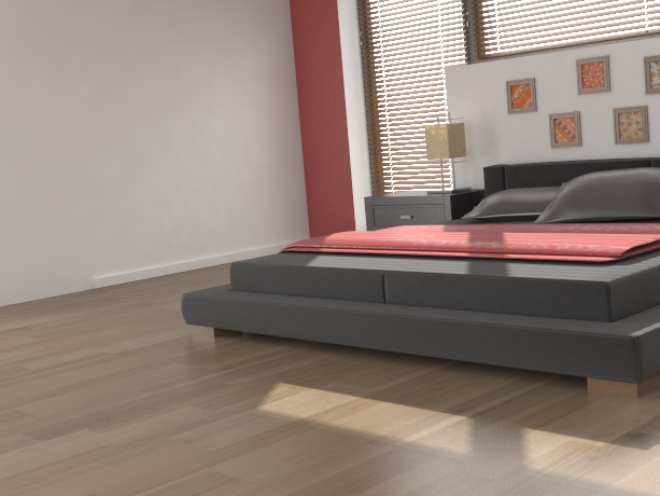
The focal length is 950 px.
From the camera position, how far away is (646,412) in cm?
262

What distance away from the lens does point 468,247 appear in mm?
3717

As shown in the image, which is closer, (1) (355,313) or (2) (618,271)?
(2) (618,271)

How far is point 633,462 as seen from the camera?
88.8 inches

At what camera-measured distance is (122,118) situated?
6162 millimetres

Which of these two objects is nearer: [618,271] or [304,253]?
[618,271]

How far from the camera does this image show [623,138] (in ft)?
17.3

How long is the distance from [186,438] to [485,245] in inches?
58.8

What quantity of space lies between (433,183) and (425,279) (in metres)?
3.28

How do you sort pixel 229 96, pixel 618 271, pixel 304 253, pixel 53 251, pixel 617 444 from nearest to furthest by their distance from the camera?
pixel 617 444 → pixel 618 271 → pixel 304 253 → pixel 53 251 → pixel 229 96

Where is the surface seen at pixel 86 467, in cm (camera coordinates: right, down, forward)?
(-65, 58, 255)

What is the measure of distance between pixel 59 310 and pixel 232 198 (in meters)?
1.85

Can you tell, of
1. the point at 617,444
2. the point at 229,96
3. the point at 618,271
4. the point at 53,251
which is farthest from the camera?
the point at 229,96

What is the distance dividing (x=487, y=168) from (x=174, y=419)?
10.8ft

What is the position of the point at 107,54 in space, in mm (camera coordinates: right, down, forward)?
(-1424, -1235, 6073)

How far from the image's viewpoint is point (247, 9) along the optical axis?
270 inches

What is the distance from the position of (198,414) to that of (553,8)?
12.9ft

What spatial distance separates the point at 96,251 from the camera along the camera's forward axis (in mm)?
6051

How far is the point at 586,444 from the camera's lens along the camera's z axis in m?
2.40

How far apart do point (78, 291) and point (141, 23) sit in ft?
5.92

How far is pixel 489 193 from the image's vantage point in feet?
18.9

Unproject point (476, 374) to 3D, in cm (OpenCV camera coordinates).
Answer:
(48, 42, 317)
